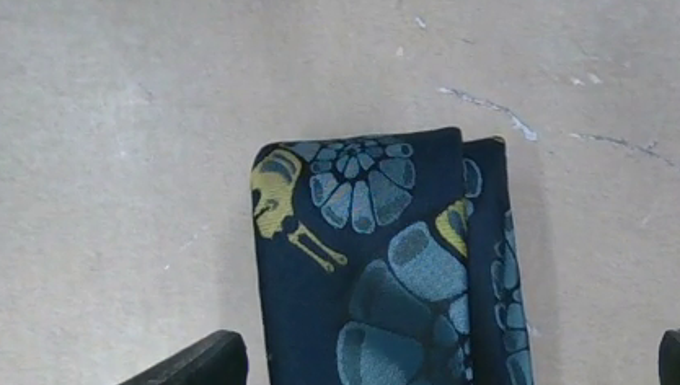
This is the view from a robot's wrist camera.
Q: Is it point 128,199 or point 284,227 that's farther from the camera?
A: Point 128,199
Q: What's the front-to-back distance from point 442,229 to point 22,230, relative to the camera?
A: 0.063 m
Q: Camera-to-point 675,53 range?
A: 0.195 m
Q: how about point 522,5, is it farther than 0.4 m from the camera
A: Nope
